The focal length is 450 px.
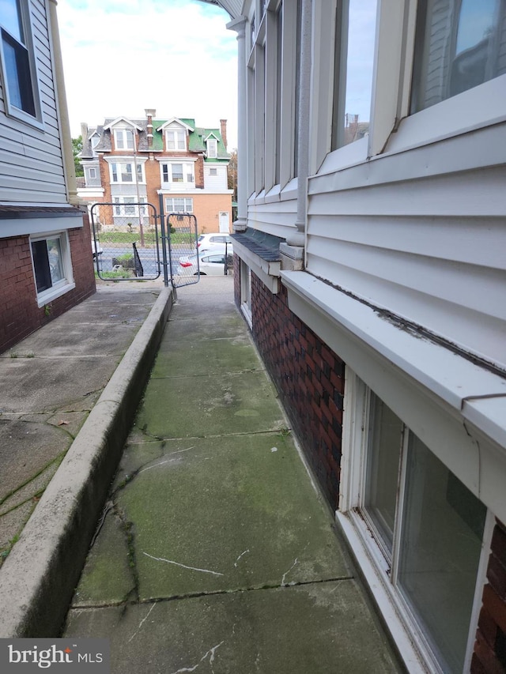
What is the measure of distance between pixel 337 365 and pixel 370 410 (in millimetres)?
320

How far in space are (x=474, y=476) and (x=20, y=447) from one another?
304 centimetres

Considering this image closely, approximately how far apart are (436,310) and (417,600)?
1.26 metres

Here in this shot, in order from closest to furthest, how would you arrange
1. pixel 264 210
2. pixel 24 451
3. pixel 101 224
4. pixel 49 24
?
pixel 24 451 < pixel 264 210 < pixel 49 24 < pixel 101 224

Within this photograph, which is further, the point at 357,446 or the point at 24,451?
the point at 24,451

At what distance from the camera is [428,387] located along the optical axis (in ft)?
4.03

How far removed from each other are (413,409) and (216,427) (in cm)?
274

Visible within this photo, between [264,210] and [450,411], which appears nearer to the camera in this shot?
[450,411]

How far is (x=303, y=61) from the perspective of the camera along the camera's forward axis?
2957 mm

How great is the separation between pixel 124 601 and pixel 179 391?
272 cm

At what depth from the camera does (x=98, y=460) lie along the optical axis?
9.52ft

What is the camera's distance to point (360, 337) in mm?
1710

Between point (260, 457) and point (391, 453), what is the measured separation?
4.97ft

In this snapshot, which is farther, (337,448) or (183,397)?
(183,397)

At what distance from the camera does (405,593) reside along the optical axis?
1978 millimetres

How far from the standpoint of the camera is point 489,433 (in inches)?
38.5

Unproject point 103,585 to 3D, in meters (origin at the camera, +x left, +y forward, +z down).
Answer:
(0.78, 2.32, 1.29)

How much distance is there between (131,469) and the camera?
336 centimetres

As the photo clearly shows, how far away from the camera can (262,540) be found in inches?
104

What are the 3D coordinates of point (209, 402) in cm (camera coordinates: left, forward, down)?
(44, 455, 67)

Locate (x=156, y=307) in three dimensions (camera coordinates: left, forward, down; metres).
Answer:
(1.69, 7.79, -0.51)

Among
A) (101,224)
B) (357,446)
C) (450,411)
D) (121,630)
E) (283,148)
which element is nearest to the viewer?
(450,411)

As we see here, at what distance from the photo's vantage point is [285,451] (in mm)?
3609
